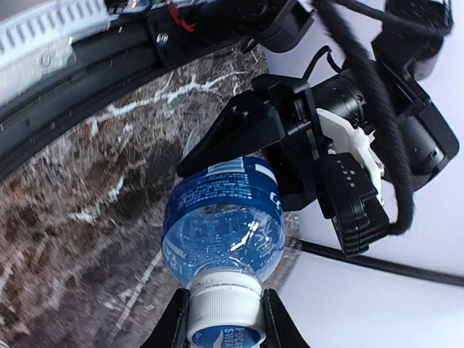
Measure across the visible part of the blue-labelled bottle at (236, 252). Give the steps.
True span ≈ 6.5 cm
Edge pixels: (162, 252), (282, 252)
Span in pixels = 282 − 162 = 120 px
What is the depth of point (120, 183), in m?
0.263
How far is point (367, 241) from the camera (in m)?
0.101
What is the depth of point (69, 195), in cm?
21.6
